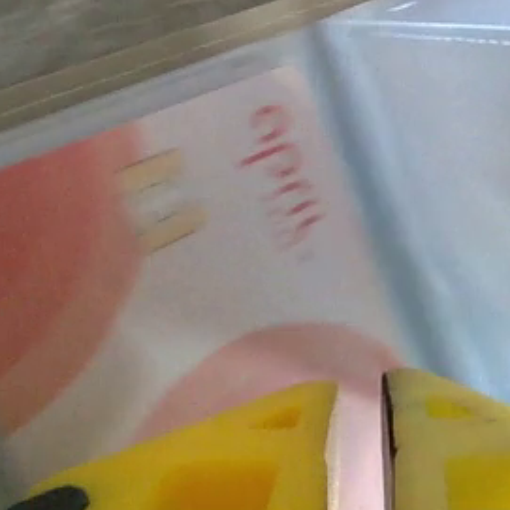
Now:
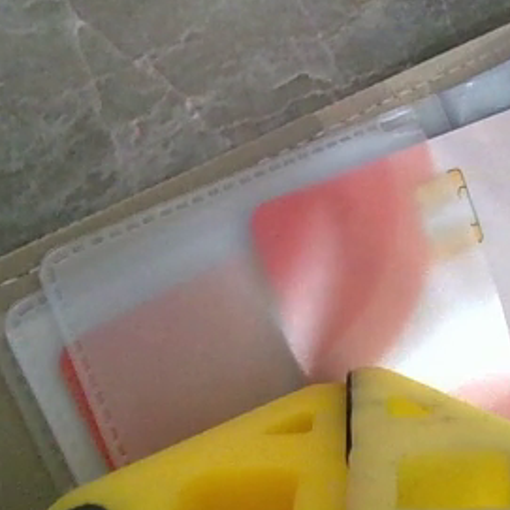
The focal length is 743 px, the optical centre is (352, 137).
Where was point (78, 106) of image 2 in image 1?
out of view
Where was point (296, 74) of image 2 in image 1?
out of view
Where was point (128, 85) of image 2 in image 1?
out of view
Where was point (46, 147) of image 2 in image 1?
out of view
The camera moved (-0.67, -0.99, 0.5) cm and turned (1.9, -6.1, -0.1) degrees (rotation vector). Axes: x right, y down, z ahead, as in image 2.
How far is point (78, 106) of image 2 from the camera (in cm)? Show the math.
Match in image 1: out of view, so can't triangulate
Estimated depth ≈ 9.1 cm
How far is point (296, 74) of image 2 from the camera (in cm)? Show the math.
Match in image 1: out of view, so can't triangulate
Estimated depth ≈ 10.3 cm
